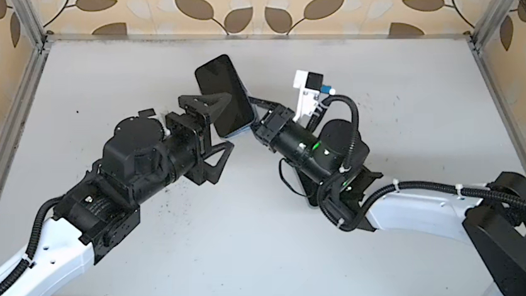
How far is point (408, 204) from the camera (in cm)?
58.2
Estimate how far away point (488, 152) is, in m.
1.01
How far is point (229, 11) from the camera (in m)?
1.20
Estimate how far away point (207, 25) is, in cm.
123.9
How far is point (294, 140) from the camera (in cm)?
72.2
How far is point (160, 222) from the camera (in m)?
0.92
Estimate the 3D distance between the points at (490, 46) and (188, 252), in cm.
94.3
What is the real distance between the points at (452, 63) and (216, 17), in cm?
62.0
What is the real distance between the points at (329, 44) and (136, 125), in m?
0.77
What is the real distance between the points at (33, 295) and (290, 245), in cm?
53.4
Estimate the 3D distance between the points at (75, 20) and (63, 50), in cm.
8.5
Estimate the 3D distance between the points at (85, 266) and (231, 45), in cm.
77.6
